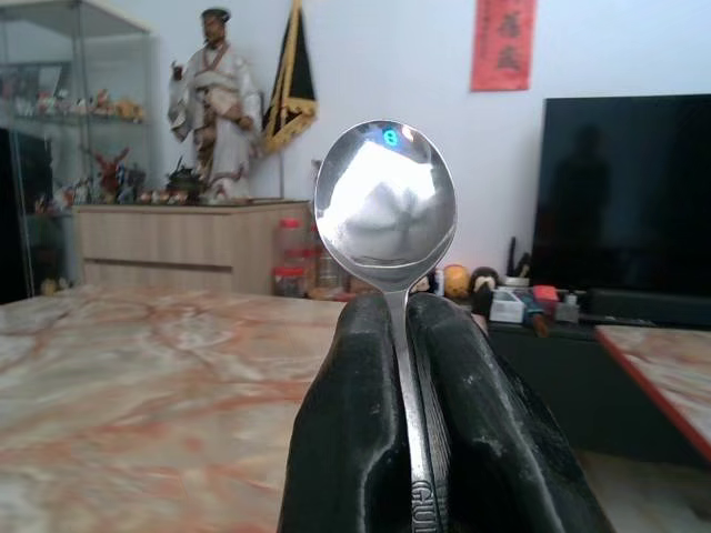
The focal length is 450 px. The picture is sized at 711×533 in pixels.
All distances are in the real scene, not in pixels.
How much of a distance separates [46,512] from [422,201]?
14.18 inches

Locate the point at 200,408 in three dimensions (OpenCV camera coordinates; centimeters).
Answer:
(-16.1, 15.5, 46.3)

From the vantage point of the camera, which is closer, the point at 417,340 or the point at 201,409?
the point at 417,340

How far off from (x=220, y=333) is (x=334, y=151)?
629 millimetres

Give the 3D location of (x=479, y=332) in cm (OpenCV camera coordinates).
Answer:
(2.1, 1.3, 7.7)

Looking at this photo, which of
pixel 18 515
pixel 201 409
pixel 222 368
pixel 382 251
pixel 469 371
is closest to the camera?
pixel 469 371

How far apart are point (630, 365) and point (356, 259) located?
650mm

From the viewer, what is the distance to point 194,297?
0.93m

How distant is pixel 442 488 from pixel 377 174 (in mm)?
79

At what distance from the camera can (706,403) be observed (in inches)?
19.30

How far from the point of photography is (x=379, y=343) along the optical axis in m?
0.07

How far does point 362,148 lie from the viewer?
0.403ft

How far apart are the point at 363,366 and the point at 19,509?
0.38 m

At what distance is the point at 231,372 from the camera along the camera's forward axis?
549 mm

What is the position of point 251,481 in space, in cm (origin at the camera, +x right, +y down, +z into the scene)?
(-8.1, 17.5, 34.8)

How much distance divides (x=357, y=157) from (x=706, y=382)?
2.075ft

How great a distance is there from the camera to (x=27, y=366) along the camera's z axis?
553 millimetres

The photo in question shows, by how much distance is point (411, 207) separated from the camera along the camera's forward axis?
0.12 metres

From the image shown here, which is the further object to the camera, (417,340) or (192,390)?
(192,390)

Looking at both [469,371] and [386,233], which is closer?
[469,371]

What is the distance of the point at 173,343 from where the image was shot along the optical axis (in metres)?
0.65

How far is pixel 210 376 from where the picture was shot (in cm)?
53.8

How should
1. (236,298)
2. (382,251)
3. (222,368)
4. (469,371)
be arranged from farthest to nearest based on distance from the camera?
(236,298)
(222,368)
(382,251)
(469,371)
